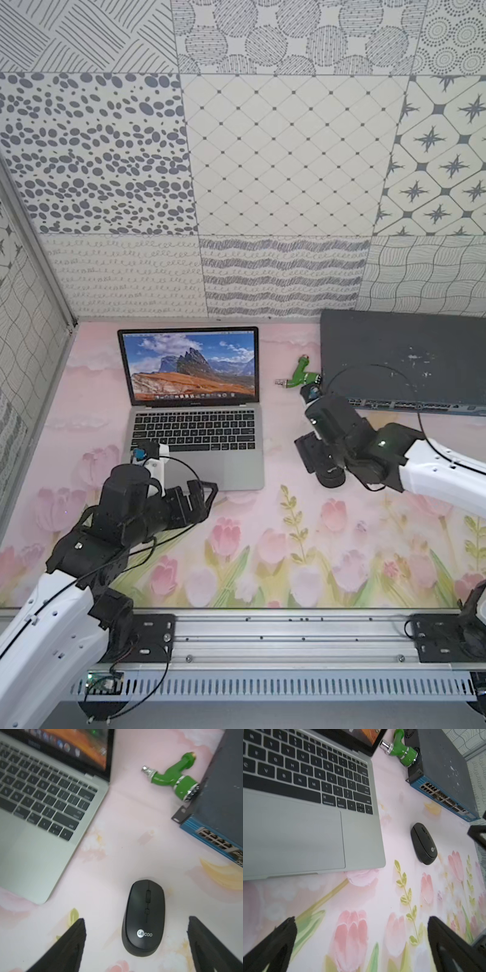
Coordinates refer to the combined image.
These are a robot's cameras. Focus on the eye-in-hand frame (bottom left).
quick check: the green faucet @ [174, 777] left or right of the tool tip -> Looks like right.
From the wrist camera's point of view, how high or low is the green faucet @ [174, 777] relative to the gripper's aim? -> Nudge it 8.3 cm up.
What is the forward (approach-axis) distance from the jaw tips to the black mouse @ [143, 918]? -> Roughly 6.8 cm ahead of the tips.
